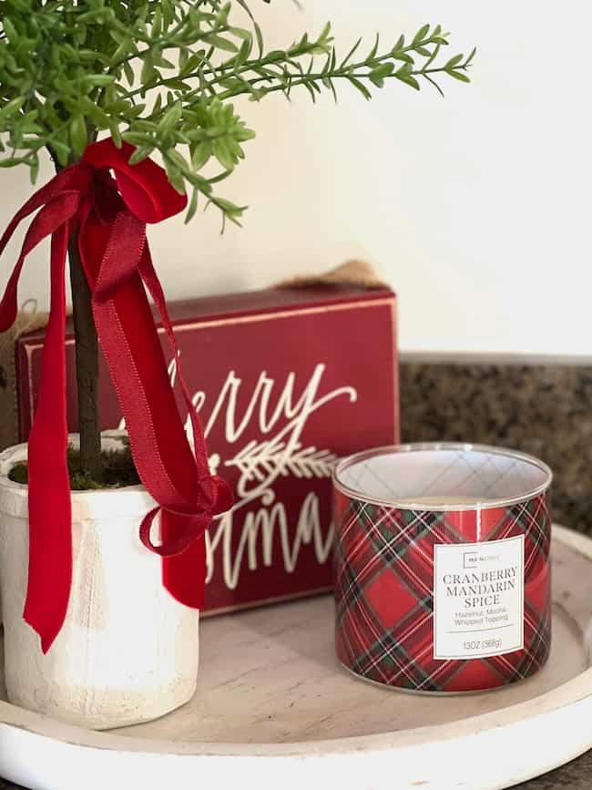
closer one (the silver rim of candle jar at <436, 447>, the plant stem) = plant stem
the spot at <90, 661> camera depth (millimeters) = 796
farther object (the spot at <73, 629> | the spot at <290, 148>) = spot at <290, 148>
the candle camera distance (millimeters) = 820
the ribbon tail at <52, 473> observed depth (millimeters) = 771
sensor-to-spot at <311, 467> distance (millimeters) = 943
